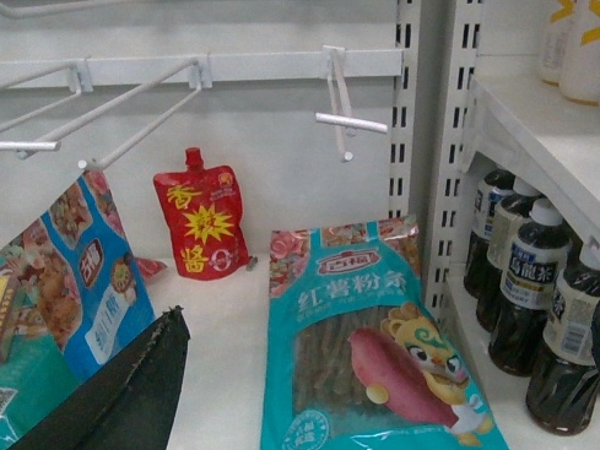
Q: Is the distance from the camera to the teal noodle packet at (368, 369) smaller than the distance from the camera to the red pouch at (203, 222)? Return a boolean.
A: True
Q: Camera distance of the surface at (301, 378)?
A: The surface at (301, 378) sits about 46.5 centimeters away.
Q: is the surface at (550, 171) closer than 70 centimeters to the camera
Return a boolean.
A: True
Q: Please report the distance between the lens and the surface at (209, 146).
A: Roughly 62.6 centimeters from the viewpoint.
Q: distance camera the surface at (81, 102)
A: Close to 60.2 centimeters.
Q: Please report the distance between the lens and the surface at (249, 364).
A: I'd say 52.0 centimeters.
